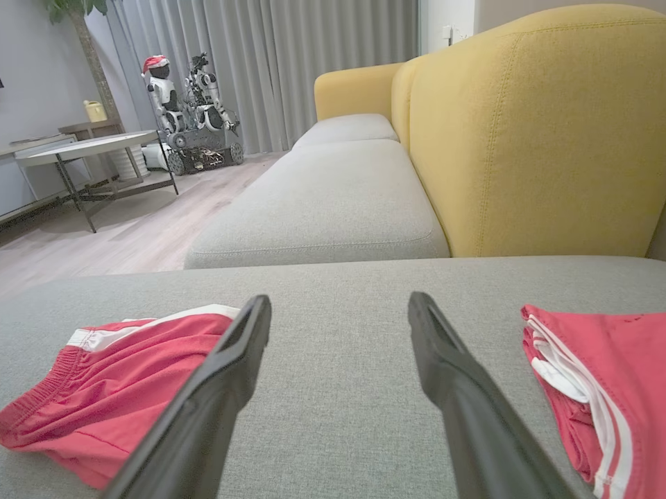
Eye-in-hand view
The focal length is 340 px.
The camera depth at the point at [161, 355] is 0.9 feet.
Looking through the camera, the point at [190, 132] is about 10.7 feet away.
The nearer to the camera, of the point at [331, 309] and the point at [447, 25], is the point at [331, 309].
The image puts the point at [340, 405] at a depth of 0.9 feet.
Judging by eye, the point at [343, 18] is 10.8 feet from the camera.
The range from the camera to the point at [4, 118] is 7.7 feet.
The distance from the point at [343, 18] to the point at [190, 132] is 5.8 feet.
